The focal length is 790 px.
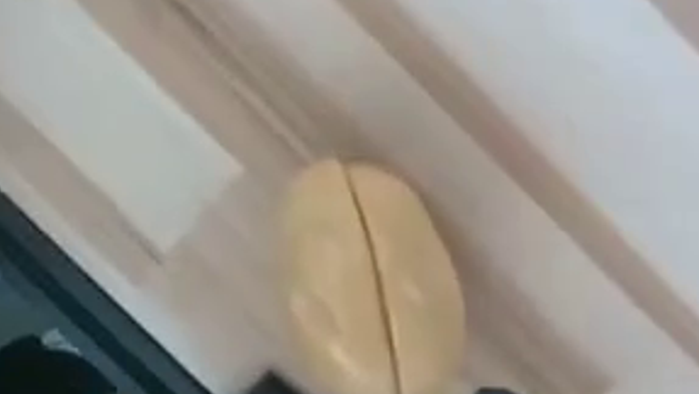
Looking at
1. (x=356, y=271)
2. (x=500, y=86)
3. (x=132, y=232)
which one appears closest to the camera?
(x=356, y=271)

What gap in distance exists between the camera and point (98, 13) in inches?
7.63

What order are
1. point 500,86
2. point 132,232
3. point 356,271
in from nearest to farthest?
1. point 356,271
2. point 500,86
3. point 132,232

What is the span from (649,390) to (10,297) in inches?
6.72

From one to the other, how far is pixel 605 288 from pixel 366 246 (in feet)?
0.214

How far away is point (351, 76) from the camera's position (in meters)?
0.189

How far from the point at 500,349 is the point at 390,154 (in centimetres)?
5.5

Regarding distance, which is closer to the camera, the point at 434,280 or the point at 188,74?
the point at 434,280

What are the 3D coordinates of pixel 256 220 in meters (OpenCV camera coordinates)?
(-0.024, 0.006, 0.200)

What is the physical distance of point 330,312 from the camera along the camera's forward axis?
0.161 meters

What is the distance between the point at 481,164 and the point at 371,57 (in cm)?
3.5

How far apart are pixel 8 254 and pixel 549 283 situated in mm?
144

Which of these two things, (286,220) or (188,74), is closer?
(286,220)

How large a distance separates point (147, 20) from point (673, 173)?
12.5 cm

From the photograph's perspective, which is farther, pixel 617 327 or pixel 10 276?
pixel 10 276

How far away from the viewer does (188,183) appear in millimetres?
201

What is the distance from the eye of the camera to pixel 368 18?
0.185 meters

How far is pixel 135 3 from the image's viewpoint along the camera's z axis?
19.2 cm

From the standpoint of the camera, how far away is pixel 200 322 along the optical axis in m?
0.210

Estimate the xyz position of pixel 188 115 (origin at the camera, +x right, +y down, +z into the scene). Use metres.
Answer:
(-0.040, -0.020, 0.196)

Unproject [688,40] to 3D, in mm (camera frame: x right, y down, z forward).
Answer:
(68, -32, 178)

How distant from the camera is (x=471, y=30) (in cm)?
18.3

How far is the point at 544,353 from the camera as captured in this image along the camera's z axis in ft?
0.650
